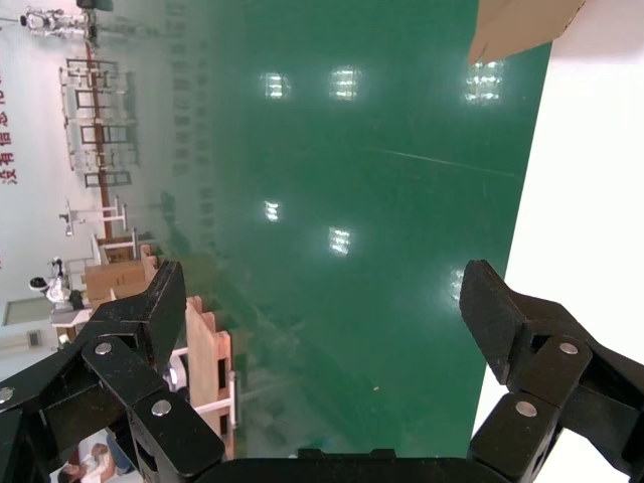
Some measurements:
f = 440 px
Input: Could you work out the distance between the spot at pixel x=635, y=115 and the spot at pixel x=546, y=83 in centimetres? Tell me briefly.
Output: Roughly 5.9 centimetres.
Input: Of the spot at pixel x=635, y=115 and the spot at pixel x=574, y=343, which lies nearer to the camera? Tell me briefly.
Output: The spot at pixel x=574, y=343 is the nearer one.
Input: camera to the spot at pixel x=636, y=65 distance pls
(in centimetres) Tell me briefly.
Output: Its depth is about 25.6 centimetres.
Input: Quick one: depth of the spot at pixel x=488, y=309 in centimetres? Tell me briefly.
Output: It's roughly 13.9 centimetres from the lens.
Input: Is the spot at pixel x=148, y=454 farther from the camera than the spot at pixel x=546, y=83? True or false?
Output: false
